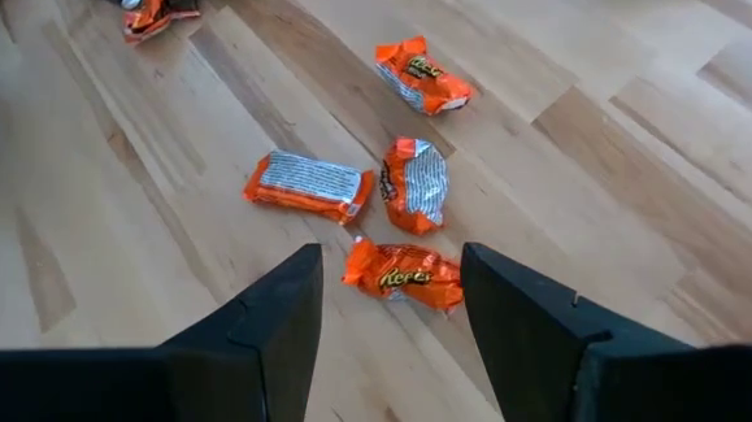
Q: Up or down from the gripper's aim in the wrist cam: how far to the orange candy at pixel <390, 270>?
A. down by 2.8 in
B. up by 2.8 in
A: A
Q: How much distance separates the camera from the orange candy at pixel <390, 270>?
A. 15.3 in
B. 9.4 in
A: B
